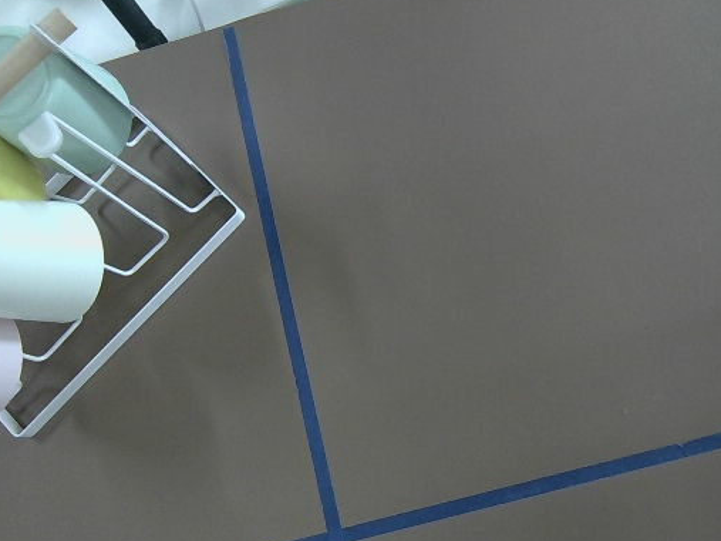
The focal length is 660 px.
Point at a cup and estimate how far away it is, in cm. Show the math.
Pixel: (33, 255)
Opposite edges: (32, 202), (32, 319)
Size in pixels = 319 - 202 = 117 px
True size: about 6.7 cm
Distance = focal length * true size / size in pixels = 660 * 6.7 / 117 = 37.8 cm
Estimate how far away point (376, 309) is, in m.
0.469
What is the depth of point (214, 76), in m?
0.517
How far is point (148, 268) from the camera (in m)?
0.492
